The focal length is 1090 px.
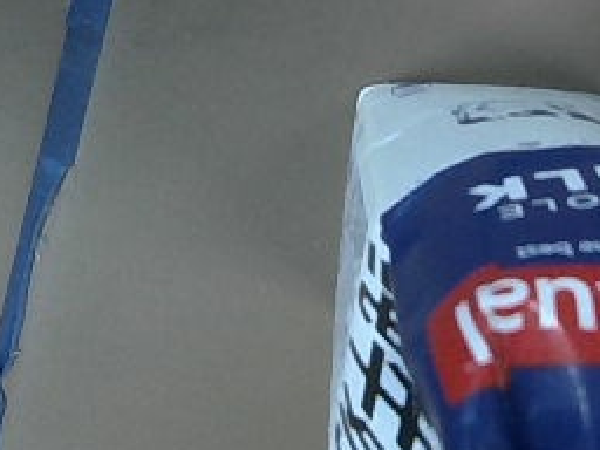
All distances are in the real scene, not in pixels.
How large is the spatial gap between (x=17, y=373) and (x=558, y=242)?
223 millimetres

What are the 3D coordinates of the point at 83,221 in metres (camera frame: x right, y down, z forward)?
(-0.060, -0.001, 0.314)

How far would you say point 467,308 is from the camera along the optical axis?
140 mm

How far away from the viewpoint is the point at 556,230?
151mm

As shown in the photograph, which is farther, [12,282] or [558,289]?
[12,282]

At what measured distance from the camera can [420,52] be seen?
11.36 inches

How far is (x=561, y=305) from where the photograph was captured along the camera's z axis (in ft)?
0.45

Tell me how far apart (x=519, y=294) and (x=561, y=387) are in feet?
0.04

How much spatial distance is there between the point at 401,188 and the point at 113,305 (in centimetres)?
14.7

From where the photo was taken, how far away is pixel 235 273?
1.037 feet

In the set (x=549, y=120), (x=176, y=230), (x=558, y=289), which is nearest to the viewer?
(x=558, y=289)

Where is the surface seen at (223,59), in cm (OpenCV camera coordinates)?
(-2.1, -4.5, 29.4)

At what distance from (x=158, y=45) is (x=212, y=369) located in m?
0.10

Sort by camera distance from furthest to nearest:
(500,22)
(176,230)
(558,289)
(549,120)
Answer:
(176,230), (500,22), (549,120), (558,289)

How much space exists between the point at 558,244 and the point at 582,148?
4.0cm

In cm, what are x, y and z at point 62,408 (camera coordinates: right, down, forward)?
(-7.0, 5.4, 33.6)

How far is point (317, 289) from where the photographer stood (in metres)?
0.32

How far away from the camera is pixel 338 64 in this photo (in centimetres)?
29.2

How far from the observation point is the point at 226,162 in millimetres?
305

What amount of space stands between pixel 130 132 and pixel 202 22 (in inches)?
1.47

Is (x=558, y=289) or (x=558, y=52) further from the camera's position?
(x=558, y=52)

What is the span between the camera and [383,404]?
0.19 metres

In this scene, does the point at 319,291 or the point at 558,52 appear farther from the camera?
the point at 319,291
